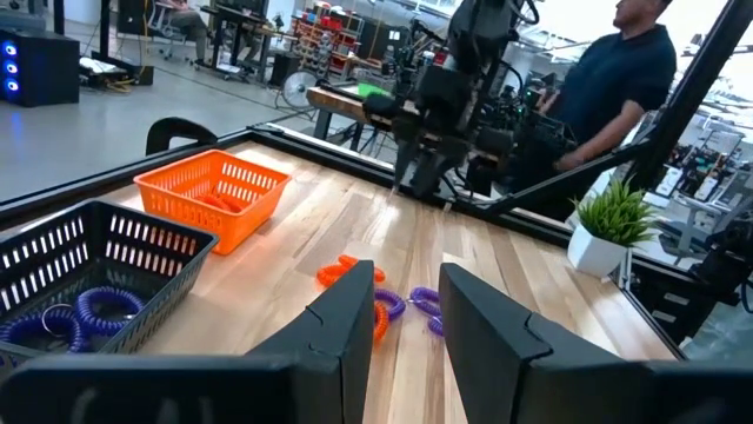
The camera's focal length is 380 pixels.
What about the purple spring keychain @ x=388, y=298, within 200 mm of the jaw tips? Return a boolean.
False
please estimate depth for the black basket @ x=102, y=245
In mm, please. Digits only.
332
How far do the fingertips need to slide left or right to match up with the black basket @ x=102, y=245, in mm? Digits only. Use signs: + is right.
-254
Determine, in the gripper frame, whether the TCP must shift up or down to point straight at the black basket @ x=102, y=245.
down
